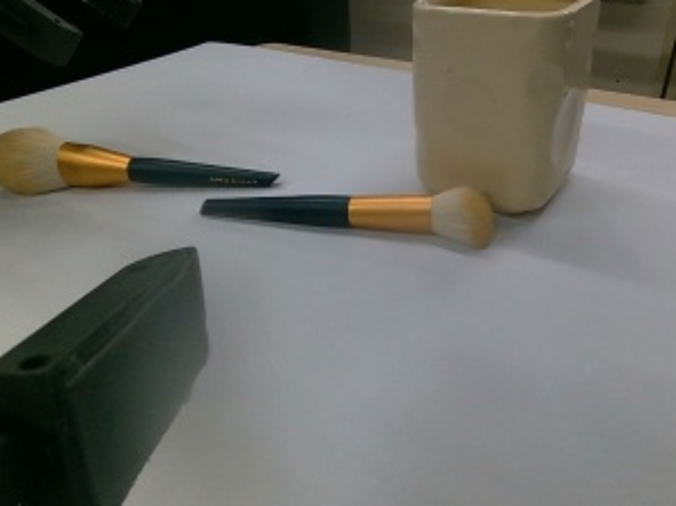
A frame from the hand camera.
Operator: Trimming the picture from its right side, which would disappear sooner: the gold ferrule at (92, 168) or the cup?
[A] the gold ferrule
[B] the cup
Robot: B
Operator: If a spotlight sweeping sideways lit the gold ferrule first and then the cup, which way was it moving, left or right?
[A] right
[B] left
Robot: A
